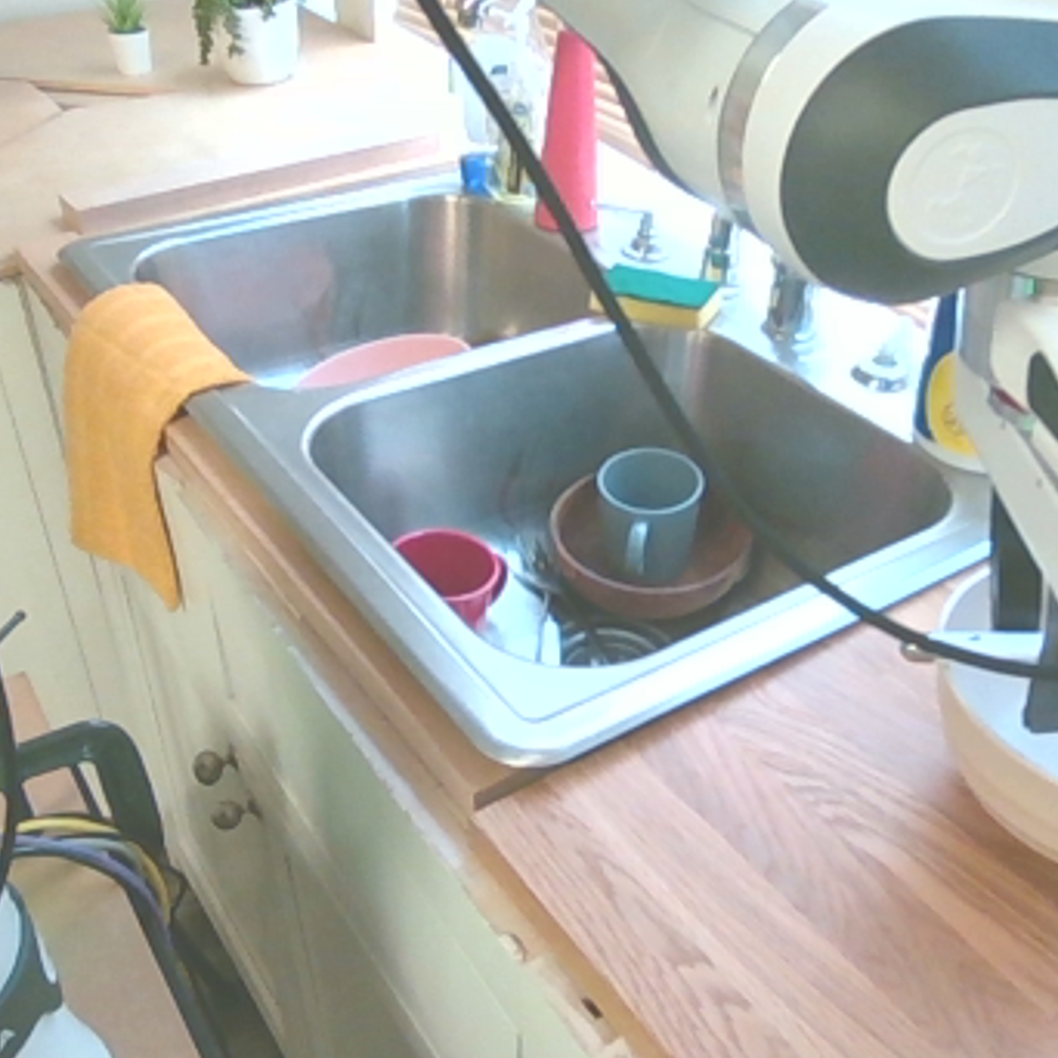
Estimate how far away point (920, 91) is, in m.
0.332
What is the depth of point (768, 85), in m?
0.360
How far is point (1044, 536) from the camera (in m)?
0.463
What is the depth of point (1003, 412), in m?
0.501
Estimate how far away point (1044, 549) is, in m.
0.464
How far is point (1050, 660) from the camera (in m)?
0.492
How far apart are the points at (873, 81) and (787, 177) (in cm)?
3.4
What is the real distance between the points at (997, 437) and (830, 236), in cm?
19.4
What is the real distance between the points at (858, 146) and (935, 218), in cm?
3.3
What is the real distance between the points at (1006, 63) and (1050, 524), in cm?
18.5
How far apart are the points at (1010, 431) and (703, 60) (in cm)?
20.1
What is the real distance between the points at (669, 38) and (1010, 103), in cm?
13.5
